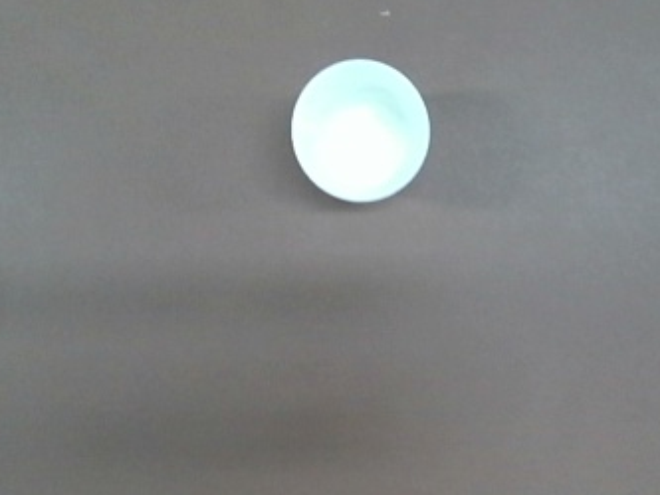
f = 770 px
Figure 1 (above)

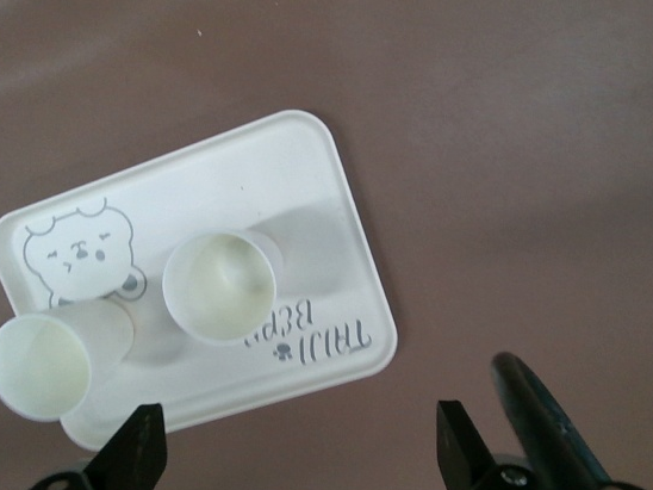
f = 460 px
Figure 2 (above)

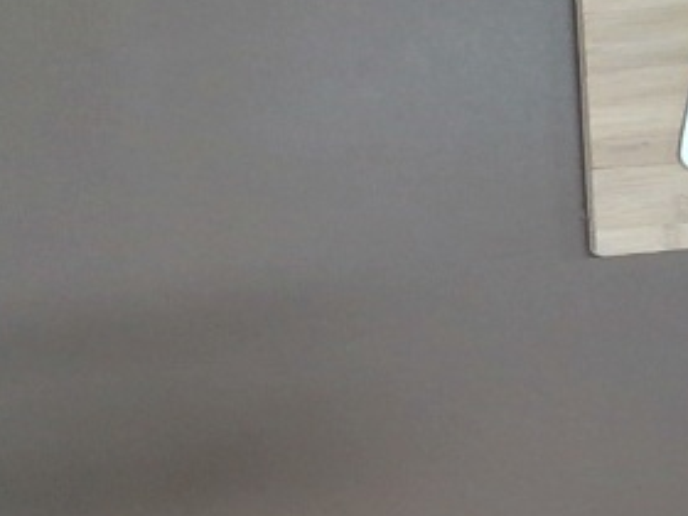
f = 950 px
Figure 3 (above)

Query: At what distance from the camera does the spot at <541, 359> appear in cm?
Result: about 61.9 centimetres
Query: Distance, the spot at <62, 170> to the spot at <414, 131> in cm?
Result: about 22.4 centimetres
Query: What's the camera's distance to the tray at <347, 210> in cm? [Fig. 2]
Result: about 36.9 centimetres
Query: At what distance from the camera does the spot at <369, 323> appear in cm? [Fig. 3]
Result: about 61.9 centimetres
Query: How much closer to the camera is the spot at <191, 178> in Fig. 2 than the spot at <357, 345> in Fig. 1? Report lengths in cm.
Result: 14.0 centimetres
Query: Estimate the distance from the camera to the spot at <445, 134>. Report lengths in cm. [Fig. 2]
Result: about 35.7 centimetres
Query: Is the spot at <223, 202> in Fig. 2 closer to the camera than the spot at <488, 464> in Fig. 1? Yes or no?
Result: yes
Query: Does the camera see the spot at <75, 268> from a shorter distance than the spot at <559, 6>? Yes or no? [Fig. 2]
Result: no
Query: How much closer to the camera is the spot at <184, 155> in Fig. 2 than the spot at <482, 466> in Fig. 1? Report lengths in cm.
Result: 13.3 centimetres
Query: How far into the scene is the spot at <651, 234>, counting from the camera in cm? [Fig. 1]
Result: about 48.6 centimetres
